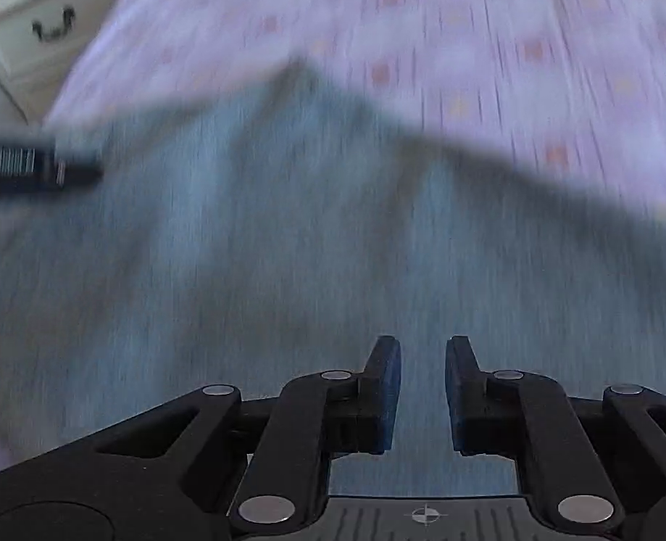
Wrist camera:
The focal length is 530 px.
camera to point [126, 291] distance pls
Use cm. Relative to the camera, point [126, 291] sits at a depth of 25 cm.
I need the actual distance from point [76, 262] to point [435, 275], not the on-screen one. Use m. Measured in 3D, the distance from point [76, 262] to point [435, 275] is 0.19 m.
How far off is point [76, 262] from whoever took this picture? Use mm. In camera coordinates, point [76, 262] has a depth of 269 mm.
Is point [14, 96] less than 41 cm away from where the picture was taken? no
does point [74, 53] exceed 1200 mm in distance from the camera no
